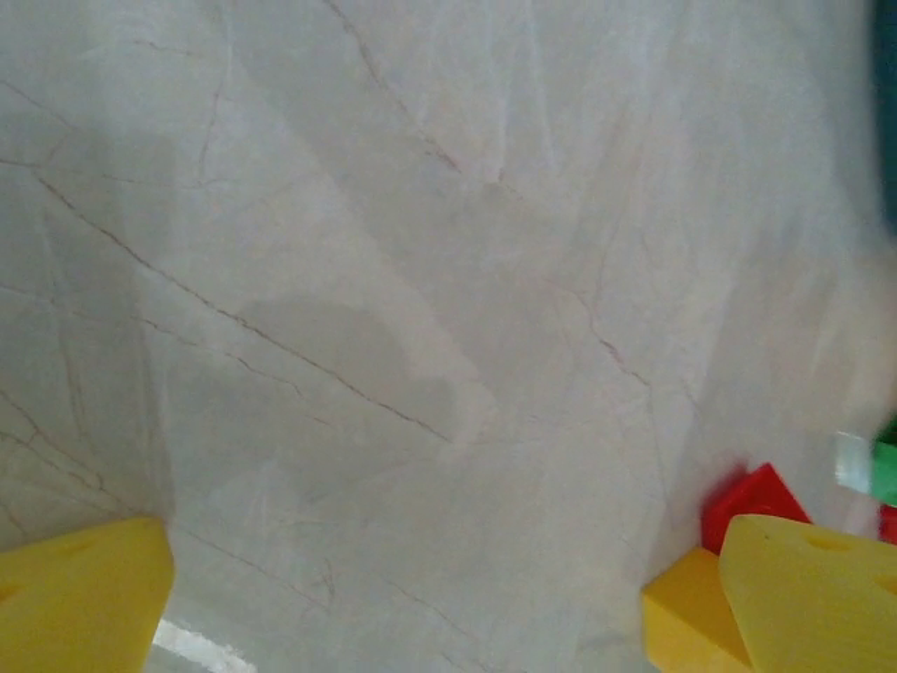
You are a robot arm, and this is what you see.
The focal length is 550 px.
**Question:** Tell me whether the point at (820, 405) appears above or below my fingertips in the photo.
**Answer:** above

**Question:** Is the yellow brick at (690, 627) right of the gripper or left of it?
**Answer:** right

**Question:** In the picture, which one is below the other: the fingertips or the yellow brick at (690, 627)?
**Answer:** the yellow brick at (690, 627)

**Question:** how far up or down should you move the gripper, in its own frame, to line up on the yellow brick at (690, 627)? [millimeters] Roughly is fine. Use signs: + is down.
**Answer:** +83

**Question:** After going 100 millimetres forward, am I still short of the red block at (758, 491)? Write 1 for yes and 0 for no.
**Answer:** 0

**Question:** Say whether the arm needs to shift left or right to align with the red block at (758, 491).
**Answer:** right

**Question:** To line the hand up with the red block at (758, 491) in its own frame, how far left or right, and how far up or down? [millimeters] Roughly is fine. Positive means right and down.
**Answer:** (+113, +63)

